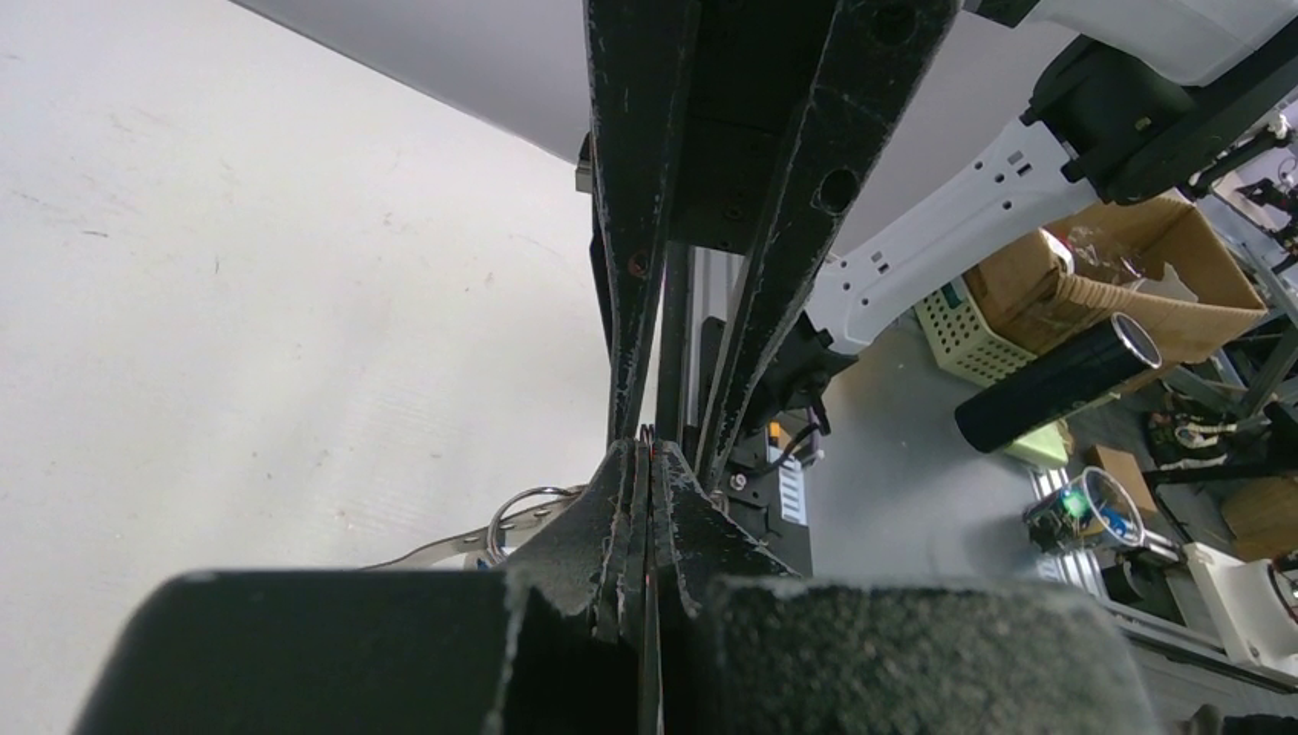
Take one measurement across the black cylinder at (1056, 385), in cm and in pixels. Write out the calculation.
Physical size ≈ 7.1 cm
Opposite edges: (1041, 356), (1071, 413)
Size in the image = √((1071 - 1041)² + (413 - 356)²) = 64 px
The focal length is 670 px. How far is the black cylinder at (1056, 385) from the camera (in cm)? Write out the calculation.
Depth = focal length × physical size / size in the image = 670 × 7.1 / 64 = 74.3 cm
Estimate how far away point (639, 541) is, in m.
0.09
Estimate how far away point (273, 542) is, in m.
0.38
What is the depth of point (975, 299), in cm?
80.3
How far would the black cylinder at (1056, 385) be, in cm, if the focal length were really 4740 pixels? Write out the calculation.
Depth = focal length × physical size / size in the image = 4740 × 7.1 / 64 = 525.8 cm
